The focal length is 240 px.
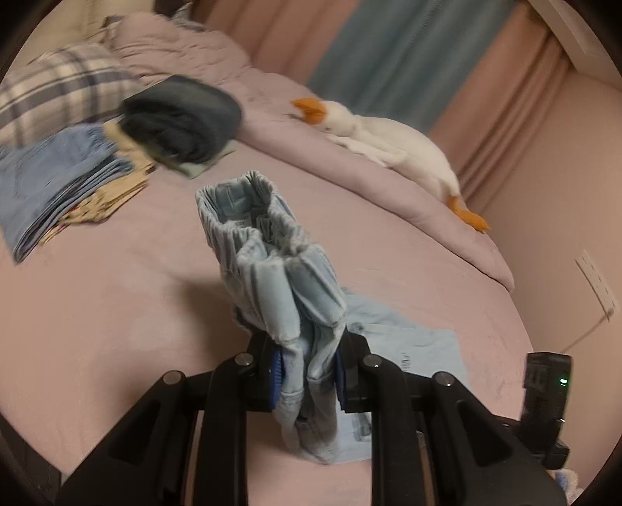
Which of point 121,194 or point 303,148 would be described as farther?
point 303,148

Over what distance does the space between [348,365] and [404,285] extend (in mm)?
374

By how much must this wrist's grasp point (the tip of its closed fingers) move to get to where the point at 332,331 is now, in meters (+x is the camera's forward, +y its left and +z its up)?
(-0.042, -0.009, 0.005)

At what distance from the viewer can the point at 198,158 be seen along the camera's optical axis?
34.3 centimetres

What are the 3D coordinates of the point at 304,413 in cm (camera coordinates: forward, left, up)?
(10.0, 0.3, -8.0)

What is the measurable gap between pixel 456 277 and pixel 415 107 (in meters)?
1.07

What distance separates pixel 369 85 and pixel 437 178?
71.8 centimetres

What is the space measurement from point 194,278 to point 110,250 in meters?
0.11

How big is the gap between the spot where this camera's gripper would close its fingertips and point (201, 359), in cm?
12.1

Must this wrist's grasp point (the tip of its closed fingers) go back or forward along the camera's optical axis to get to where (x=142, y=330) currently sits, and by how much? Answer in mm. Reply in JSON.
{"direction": "forward", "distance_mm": 34}

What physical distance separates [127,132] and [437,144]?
152.3 centimetres

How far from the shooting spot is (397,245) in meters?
0.51

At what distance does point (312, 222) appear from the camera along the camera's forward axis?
0.41 m

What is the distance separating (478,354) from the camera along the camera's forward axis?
368mm

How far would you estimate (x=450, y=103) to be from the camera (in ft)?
3.38

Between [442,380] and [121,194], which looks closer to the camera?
[442,380]

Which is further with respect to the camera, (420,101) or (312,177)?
(420,101)

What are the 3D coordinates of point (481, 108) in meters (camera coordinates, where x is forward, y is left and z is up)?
(0.998, -1.083, 0.920)

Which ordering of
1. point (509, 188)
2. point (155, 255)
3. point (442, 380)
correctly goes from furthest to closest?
1. point (509, 188)
2. point (155, 255)
3. point (442, 380)

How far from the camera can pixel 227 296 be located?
23.8 centimetres

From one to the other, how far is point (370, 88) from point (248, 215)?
4.290ft

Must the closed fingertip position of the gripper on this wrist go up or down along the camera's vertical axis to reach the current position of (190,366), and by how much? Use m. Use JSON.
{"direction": "down", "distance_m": 0.061}

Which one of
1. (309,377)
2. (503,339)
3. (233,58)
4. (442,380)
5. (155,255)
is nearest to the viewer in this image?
(442,380)

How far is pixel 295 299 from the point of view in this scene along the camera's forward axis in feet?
0.29

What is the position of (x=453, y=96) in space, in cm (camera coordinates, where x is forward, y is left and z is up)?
(99.4, -85.4, 93.5)

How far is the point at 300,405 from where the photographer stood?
0.10 m

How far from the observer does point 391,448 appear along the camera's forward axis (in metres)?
0.04
